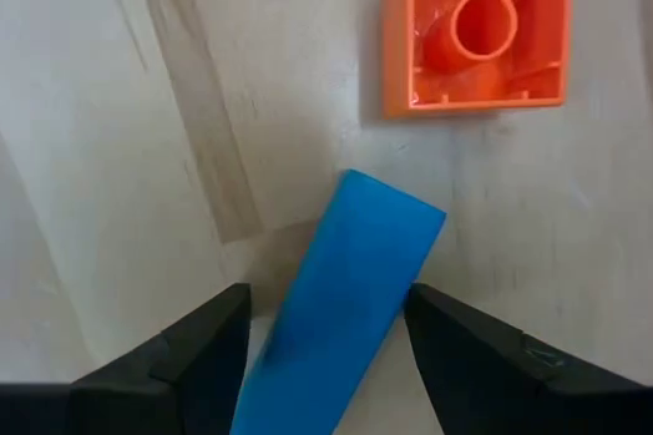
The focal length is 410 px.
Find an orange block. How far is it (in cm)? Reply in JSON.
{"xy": [476, 51], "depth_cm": 8.1}
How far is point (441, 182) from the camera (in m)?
0.095
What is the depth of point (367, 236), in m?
0.082
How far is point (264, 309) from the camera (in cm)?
9.9
